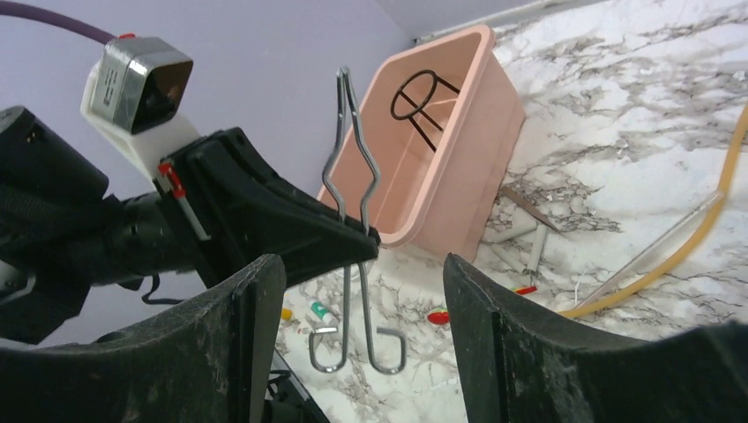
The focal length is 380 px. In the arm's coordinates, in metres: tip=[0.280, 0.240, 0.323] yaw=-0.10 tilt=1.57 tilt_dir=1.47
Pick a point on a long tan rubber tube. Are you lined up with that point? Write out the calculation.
Long tan rubber tube: pixel (614, 299)
Spot straight below the gripper: (618, 404)
Error right in the picture ≈ 0.032 m
Error up in the picture ≈ 0.083 m
Picture right, in the arm's axes = (cos(yaw), sin(yaw)) = (cos(-0.10), sin(-0.10)) = (0.995, -0.100)
Picture up, in the arm's axes = (-sin(yaw), cos(yaw)) = (0.100, 0.995)
Move = error right × picture right + error up × picture up = 0.032 × (0.995, -0.100) + 0.083 × (0.100, 0.995) = (0.040, 0.079) m
New position = tip + move = (0.280, 0.240) + (0.040, 0.079) = (0.320, 0.319) m
Distance to move = √(0.040² + 0.079²) = 0.089 m
Lined up (within 0.02 m)? 0.089 ≥ 0.02, so no
